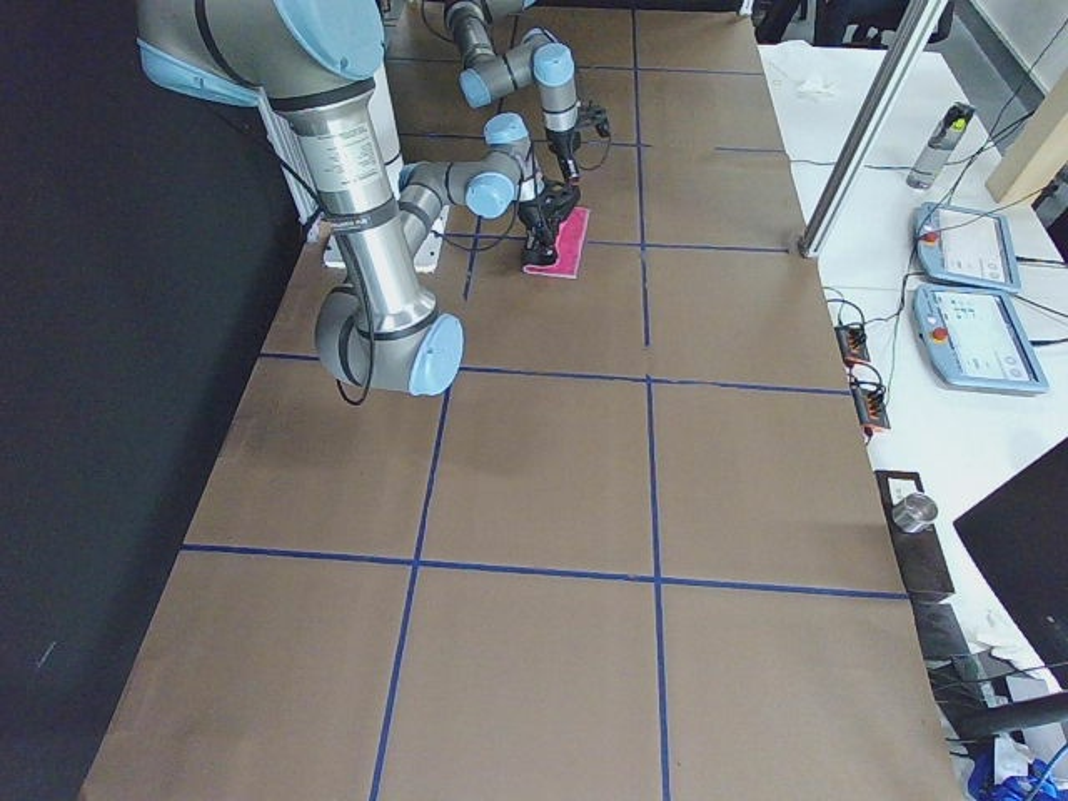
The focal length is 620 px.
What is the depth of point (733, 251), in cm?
146.4
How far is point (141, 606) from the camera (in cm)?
109.7
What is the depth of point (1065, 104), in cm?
150.1
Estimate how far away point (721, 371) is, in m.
1.260
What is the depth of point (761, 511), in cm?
108.3
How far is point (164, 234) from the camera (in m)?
1.038
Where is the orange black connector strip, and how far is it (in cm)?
(870, 404), 128.5 cm
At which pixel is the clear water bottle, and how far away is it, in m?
(940, 144), 1.666 m
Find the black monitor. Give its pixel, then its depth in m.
(1017, 533), 0.884 m
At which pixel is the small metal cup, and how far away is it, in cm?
(911, 513), 109.2 cm
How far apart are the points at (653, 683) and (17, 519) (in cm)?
89.5
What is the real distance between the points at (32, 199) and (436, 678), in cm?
83.3
